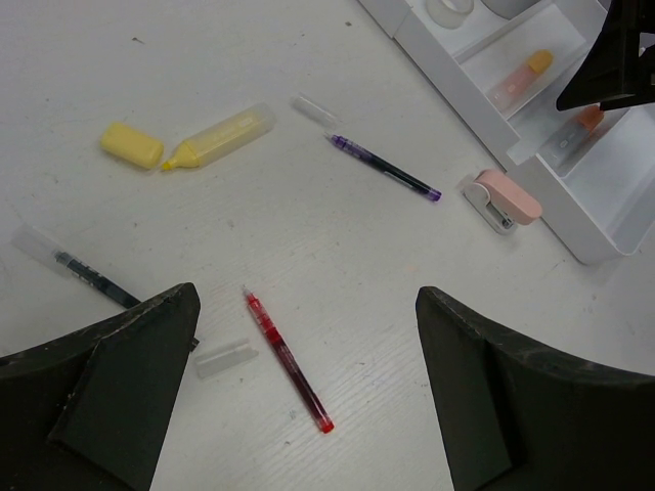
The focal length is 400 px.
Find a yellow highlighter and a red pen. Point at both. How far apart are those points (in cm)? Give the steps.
Yellow highlighter: pixel (226, 137), depth ≈ 32.6 cm
Red pen: pixel (267, 326), depth ≈ 29.8 cm
Difference across the image ≈ 15.3 cm
Depth difference = 32.6 − 29.8 = 2.8 cm
Total distance = √(difference across the image² + depth difference²) = √(15.3² + 2.8²) = 15.6 cm
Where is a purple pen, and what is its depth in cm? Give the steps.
Location: (344, 143)
Opposite edges: (326, 134), (439, 198)
Apparent span = √((439 − 326)² + (198 − 134)²) = 130 px
Real span ≈ 12.1 cm
Depth = focal length × real span ÷ apparent span = 400 × 12.1 ÷ 130 = 37.2 cm
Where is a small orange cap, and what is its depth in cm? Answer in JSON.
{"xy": [539, 60], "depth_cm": 45.2}
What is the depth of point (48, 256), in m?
0.273
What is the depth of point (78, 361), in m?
0.080
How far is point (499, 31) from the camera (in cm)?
44.6
